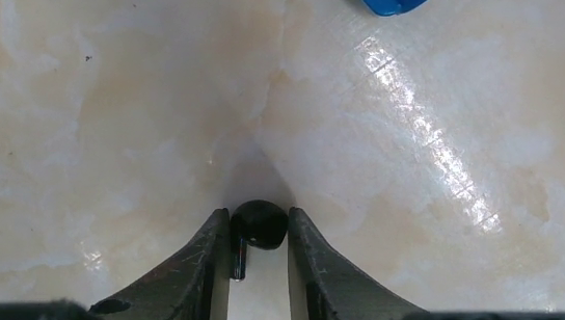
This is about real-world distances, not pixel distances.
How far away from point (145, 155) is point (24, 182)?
0.04m

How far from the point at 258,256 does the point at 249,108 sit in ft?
0.17

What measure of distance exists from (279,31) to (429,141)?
58 mm

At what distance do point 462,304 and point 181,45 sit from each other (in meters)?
0.13

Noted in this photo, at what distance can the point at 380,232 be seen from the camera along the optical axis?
0.499 ft

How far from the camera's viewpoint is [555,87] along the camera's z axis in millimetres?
138

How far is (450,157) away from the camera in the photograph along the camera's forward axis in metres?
0.14

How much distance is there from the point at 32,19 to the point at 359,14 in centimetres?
10.0

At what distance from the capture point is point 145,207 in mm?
151

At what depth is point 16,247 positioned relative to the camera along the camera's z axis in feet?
0.51

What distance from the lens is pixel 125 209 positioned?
0.15m

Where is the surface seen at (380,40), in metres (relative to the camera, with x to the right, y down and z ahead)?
(0.029, -0.036, 0.135)

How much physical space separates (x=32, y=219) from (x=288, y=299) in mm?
93

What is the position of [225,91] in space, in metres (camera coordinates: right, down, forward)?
(-0.018, -0.021, 0.140)

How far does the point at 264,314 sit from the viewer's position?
6.36 inches

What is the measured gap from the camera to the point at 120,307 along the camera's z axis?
0.07m

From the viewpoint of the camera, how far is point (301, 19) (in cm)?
13.4

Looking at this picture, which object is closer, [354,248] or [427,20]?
[427,20]

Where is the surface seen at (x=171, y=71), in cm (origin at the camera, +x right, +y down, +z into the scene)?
(-3.4, -2.8, 13.9)
